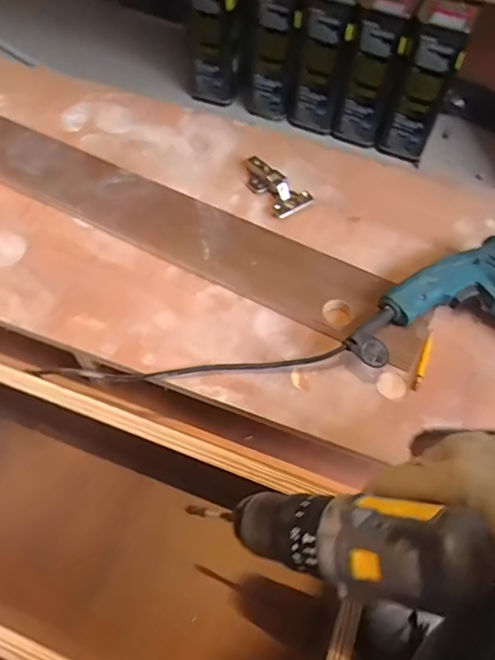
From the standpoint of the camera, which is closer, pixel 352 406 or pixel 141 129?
pixel 352 406

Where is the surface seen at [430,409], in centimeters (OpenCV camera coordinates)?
(20.4, 8.9, 53.9)

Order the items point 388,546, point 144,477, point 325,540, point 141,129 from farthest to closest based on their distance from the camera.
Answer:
point 141,129 > point 144,477 > point 325,540 > point 388,546

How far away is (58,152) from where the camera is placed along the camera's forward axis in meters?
0.725

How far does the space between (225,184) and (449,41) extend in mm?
394

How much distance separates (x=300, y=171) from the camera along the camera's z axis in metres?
0.745

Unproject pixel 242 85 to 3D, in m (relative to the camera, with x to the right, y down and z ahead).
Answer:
(-0.010, -0.489, 0.978)

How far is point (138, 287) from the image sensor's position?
0.621 meters

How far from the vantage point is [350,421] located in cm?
52.3

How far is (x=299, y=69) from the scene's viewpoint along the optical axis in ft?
2.969

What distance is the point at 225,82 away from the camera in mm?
974

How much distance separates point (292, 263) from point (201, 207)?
0.523 feet

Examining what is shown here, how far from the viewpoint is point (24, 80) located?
81.4cm

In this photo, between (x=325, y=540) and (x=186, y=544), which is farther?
(x=186, y=544)

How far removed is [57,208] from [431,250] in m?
0.513

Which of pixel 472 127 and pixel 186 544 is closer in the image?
pixel 186 544

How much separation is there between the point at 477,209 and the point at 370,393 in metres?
0.315

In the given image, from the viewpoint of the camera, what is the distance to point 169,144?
763 mm

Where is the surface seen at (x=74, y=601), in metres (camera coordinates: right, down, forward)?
(-0.180, 0.283, 0.503)

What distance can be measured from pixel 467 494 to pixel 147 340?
397 millimetres

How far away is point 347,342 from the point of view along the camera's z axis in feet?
1.749

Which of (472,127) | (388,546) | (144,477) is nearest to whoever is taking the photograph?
(388,546)

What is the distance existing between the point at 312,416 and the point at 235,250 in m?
0.233
